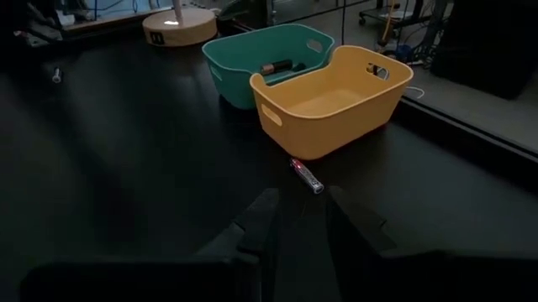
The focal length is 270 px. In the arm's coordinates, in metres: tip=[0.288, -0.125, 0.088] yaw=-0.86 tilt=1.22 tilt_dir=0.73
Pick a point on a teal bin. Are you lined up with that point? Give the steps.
Teal bin: pixel (252, 59)
Where the gripper would land if it went straight down: (295, 298)
Offset right in the picture ≈ -0.042 m
Offset up in the picture ≈ 0.319 m
Picture right, in the arm's axes = (cos(yaw), sin(yaw)) = (cos(-0.86), sin(-0.86)) = (0.652, -0.758)
Picture up, in the arm's axes = (-sin(yaw), cos(yaw)) = (0.758, 0.652)
Move = offset right * picture right + offset up * picture up = -0.042 * (0.652, -0.758) + 0.319 * (0.758, 0.652) = (0.214, 0.240) m
New position = tip + move = (0.288, -0.125) + (0.214, 0.240) = (0.502, 0.115) m
Length of the move = sqrt(0.214^2 + 0.240^2) = 0.322 m
Lined up (within 0.02 m)? 0.322 >= 0.02, so no
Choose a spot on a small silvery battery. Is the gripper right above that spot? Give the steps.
Small silvery battery: pixel (306, 176)
Where the gripper would land if it went straight down: (295, 298)
Offset right in the picture ≈ 0.017 m
Offset up in the picture ≈ 0.099 m
Picture right, in the arm's axes = (cos(yaw), sin(yaw)) = (cos(-0.86), sin(-0.86)) = (0.652, -0.758)
Picture up, in the arm's axes = (-sin(yaw), cos(yaw)) = (0.758, 0.652)
Move = offset right * picture right + offset up * picture up = 0.017 * (0.652, -0.758) + 0.099 * (0.758, 0.652) = (0.086, 0.052) m
New position = tip + move = (0.288, -0.125) + (0.086, 0.052) = (0.374, -0.073) m
Length of the move = sqrt(0.086^2 + 0.052^2) = 0.100 m
Lined up (within 0.02 m)? 0.100 >= 0.02, so no
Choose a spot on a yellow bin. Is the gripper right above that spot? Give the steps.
Yellow bin: pixel (332, 99)
Where the gripper would land if it went straight down: (295, 298)
Offset right in the picture ≈ 0.062 m
Offset up in the picture ≈ 0.237 m
Picture right, in the arm's axes = (cos(yaw), sin(yaw)) = (cos(-0.86), sin(-0.86)) = (0.652, -0.758)
Picture up, in the arm's axes = (-sin(yaw), cos(yaw)) = (0.758, 0.652)
Move = offset right * picture right + offset up * picture up = 0.062 * (0.652, -0.758) + 0.237 * (0.758, 0.652) = (0.220, 0.108) m
New position = tip + move = (0.288, -0.125) + (0.220, 0.108) = (0.508, -0.017) m
Length of the move = sqrt(0.220^2 + 0.108^2) = 0.245 m
Lined up (within 0.02 m)? 0.245 >= 0.02, so no
